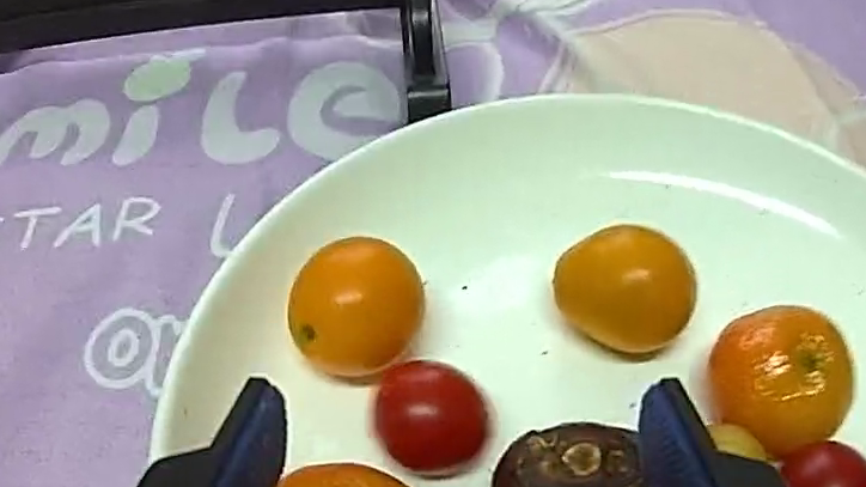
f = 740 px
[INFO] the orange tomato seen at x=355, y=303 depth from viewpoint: 19 cm
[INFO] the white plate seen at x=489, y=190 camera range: 25 cm
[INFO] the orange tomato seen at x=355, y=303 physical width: 4 cm
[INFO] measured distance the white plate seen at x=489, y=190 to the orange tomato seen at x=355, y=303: 8 cm
